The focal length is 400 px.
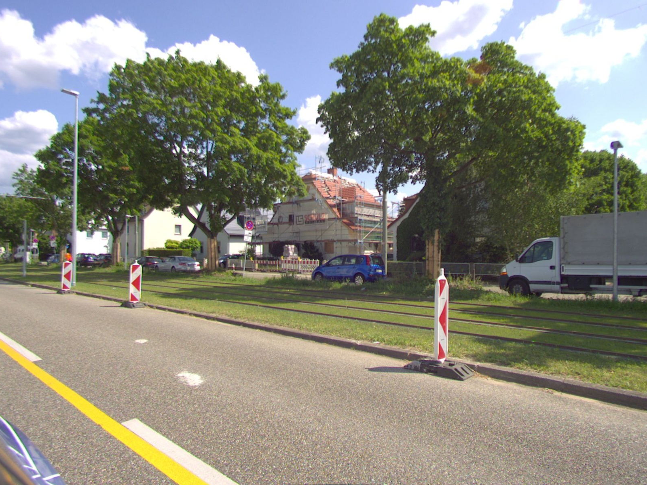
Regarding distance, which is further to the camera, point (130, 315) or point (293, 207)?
point (293, 207)

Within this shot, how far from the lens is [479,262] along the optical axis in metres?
25.2

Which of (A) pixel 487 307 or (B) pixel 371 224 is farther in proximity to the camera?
(B) pixel 371 224

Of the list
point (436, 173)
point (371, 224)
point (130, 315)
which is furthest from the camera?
point (371, 224)

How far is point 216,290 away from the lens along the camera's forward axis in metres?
17.5

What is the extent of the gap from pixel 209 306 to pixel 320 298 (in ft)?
13.6

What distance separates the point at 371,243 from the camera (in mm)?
37284

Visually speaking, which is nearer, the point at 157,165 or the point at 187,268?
the point at 157,165

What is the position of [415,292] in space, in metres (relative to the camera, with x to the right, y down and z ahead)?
(3.39, 1.79, 14.78)

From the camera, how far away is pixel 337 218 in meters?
38.1

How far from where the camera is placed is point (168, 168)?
30.3m

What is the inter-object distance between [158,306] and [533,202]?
20.1 m

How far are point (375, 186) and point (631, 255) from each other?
10.4 m

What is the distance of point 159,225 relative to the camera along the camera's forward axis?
63092 millimetres

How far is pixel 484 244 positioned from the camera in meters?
23.9

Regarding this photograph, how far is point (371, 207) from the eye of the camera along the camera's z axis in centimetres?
4036

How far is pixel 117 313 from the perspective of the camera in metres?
10.6

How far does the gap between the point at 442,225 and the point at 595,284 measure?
5.76 metres

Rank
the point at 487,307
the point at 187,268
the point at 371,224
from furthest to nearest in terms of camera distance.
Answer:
the point at 371,224 → the point at 187,268 → the point at 487,307

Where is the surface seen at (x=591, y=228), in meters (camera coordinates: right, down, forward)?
(8.49, -0.41, 12.46)

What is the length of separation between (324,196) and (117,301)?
92.9ft

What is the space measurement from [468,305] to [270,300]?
6.31m

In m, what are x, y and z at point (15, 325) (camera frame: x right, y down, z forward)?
(-6.24, 1.64, 8.45)
